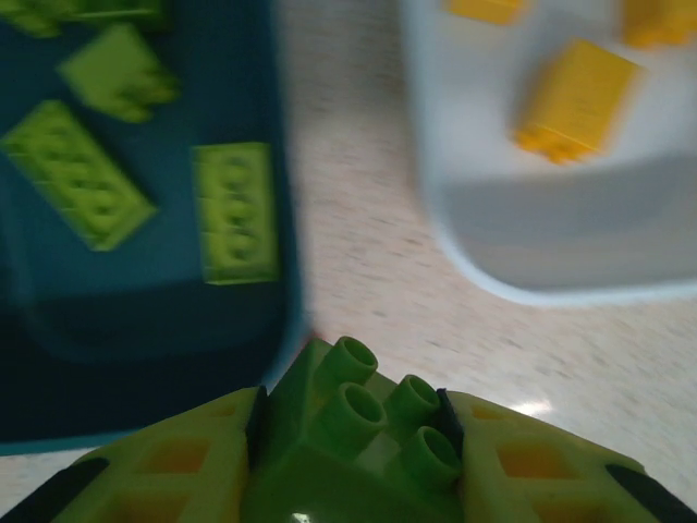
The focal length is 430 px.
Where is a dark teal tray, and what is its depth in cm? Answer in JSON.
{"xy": [117, 338], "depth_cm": 21.3}
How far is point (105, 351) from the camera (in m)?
0.213
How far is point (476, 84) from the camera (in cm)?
20.4
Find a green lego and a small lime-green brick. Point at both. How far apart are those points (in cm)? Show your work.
Green lego: at (49, 146), depth ≈ 19.0 cm
Small lime-green brick: at (233, 171), depth ≈ 19.5 cm
Difference in the image plane ≈ 8.4 cm
Depth difference = 19.5 − 19.0 = 0.5 cm
Total distance = √(difference in the image plane² + depth difference²) = √(8.4² + 0.5²) = 8.4 cm
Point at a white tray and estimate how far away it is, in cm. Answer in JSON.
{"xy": [601, 229], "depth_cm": 21.4}
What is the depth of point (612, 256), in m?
0.219
